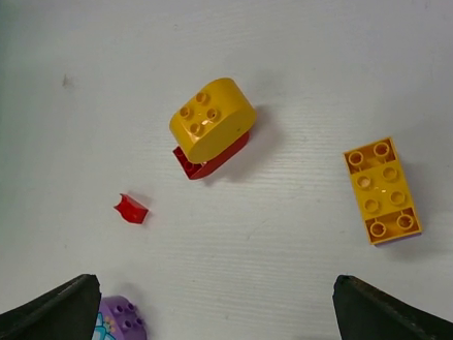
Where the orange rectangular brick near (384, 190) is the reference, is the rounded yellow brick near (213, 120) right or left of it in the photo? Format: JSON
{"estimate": "left"}
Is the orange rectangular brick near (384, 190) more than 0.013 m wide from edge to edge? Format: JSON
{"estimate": true}
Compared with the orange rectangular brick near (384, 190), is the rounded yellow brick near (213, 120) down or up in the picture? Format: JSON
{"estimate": "up"}
